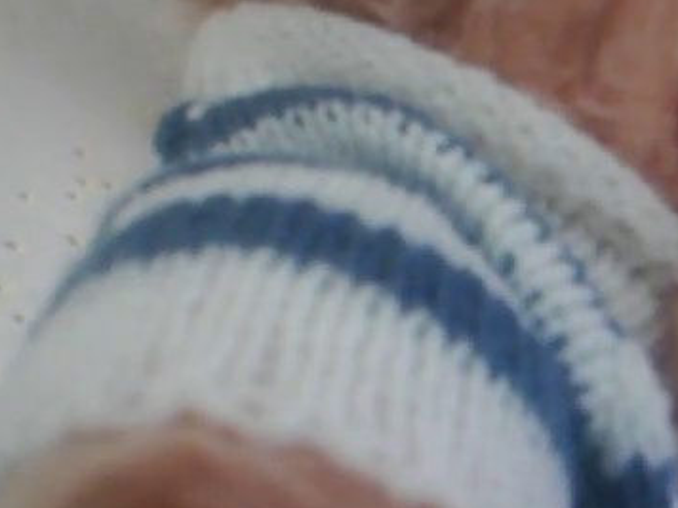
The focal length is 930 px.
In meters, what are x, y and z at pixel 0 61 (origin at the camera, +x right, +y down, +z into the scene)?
(-0.064, -0.036, 0.181)

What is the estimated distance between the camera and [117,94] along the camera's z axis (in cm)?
20.8

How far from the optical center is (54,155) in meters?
0.19

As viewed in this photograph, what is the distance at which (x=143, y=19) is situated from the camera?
8.41 inches

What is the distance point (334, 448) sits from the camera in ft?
0.22

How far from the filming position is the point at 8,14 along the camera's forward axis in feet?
0.60

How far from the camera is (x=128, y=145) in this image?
0.21m

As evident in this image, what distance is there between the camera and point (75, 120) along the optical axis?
198 millimetres

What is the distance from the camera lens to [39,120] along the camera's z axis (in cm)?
19.0
